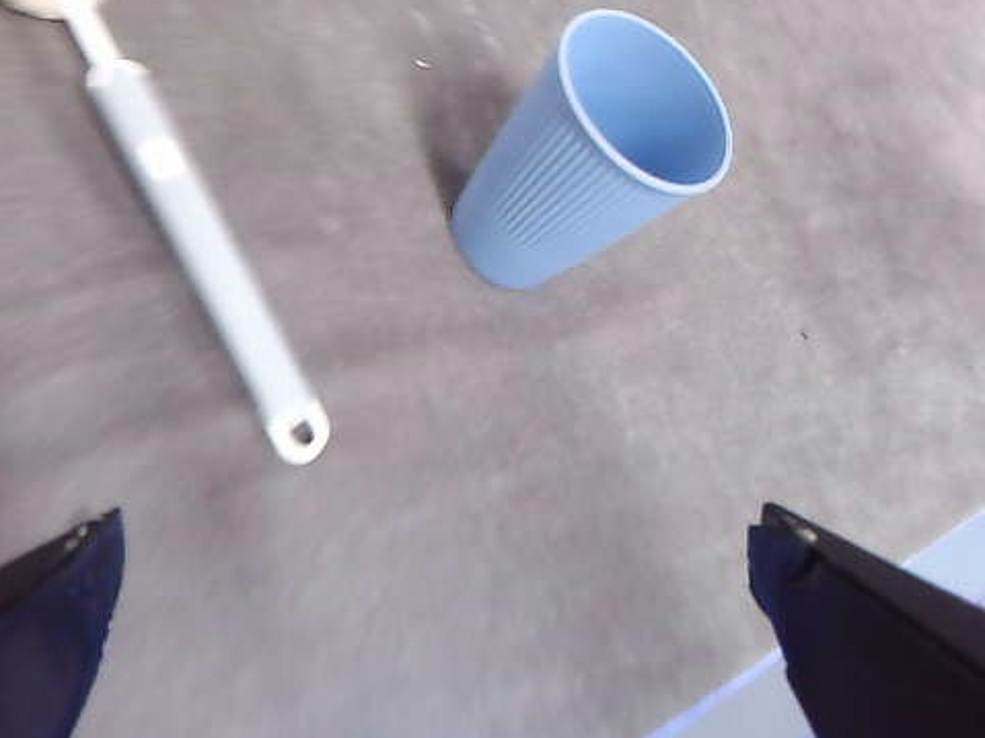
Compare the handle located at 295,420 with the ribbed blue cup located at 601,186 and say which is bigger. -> It's the handle.
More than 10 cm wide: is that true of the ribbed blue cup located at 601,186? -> no
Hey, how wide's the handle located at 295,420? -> Looks like 2.1 cm.
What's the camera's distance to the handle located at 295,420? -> Roughly 34.6 cm.
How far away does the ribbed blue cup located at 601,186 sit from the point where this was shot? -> Roughly 34.5 cm.
